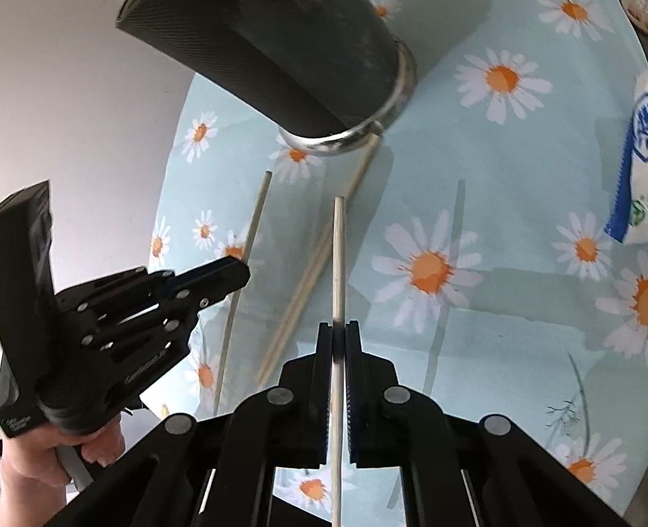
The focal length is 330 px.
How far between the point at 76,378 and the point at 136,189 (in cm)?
144.3

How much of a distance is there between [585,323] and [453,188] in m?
0.107

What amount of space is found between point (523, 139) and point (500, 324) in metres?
0.105

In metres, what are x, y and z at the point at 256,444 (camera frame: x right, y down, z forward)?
(-0.015, 0.040, 0.063)

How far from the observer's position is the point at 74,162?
0.985m

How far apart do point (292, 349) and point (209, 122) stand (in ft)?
0.806

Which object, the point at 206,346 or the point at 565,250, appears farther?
the point at 206,346

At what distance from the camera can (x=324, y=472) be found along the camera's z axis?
193 millimetres

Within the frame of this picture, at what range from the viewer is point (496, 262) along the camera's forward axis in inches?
6.10

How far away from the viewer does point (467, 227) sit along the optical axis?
0.165 m

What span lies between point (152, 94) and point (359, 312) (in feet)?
5.121

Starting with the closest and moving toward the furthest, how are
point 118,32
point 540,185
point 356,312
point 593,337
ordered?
point 593,337, point 540,185, point 356,312, point 118,32

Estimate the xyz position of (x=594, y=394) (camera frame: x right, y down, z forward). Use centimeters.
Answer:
(14.1, 7.1, 11.5)

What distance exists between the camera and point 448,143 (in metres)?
0.174

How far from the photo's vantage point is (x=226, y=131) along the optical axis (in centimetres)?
28.6

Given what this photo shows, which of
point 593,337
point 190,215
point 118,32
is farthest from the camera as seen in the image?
point 118,32

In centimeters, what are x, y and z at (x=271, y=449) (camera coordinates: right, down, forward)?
(-1.2, 4.3, 6.6)

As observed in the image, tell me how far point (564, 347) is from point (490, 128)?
130 millimetres

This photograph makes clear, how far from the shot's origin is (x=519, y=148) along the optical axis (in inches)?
5.96

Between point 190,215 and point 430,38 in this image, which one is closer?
point 430,38

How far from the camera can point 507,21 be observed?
0.504 feet

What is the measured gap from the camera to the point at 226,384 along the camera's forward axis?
0.248 meters
